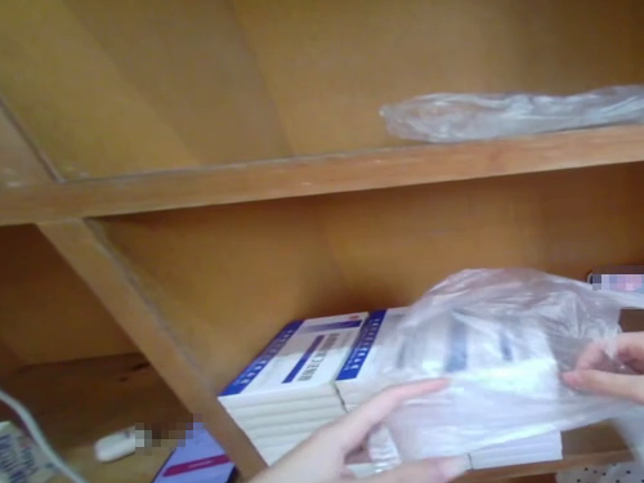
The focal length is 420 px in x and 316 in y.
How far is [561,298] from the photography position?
0.802 feet

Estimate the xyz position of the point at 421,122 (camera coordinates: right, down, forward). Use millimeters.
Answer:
(73, -118, 330)

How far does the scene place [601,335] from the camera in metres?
0.217

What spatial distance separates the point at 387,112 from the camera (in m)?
0.348

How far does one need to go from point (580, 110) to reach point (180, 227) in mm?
308

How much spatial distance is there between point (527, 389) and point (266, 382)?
19.1cm

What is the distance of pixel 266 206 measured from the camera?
50.4cm

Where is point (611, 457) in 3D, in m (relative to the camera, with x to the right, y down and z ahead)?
(0.237, 0.249, 0.278)

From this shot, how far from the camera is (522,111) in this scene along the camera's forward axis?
291mm

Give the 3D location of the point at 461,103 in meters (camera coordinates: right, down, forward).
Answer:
(0.098, -0.134, 0.314)

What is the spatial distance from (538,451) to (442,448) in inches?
6.28

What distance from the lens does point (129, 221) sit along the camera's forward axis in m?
0.332

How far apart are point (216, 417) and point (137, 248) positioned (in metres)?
0.162

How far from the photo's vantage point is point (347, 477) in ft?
0.640

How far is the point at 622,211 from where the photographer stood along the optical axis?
50.8cm

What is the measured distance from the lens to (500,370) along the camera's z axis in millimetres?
250
